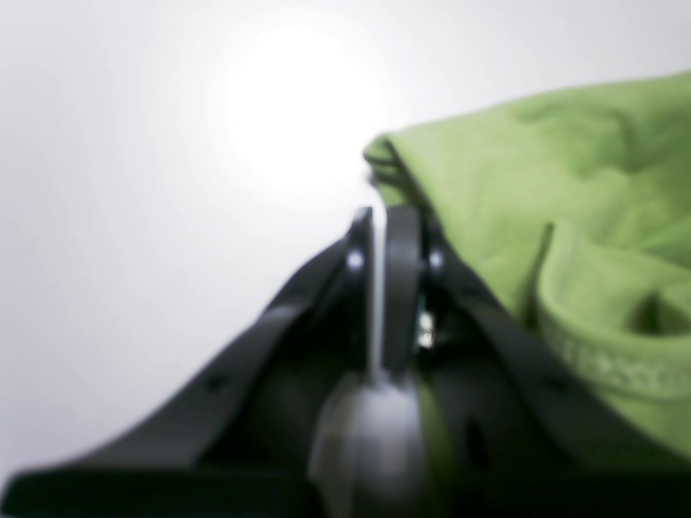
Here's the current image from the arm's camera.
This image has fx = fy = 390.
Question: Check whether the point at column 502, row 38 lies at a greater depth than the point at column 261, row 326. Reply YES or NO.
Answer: YES

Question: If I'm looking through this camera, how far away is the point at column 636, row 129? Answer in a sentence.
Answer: It's about 109 mm away.

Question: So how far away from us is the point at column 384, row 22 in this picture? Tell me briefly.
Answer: Depth: 119 mm.

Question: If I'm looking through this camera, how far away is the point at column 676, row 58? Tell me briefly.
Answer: 116 mm from the camera.

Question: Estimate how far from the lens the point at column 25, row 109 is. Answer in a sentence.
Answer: Its depth is about 125 mm.

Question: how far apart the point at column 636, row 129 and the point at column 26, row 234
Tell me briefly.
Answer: Roughly 186 mm.

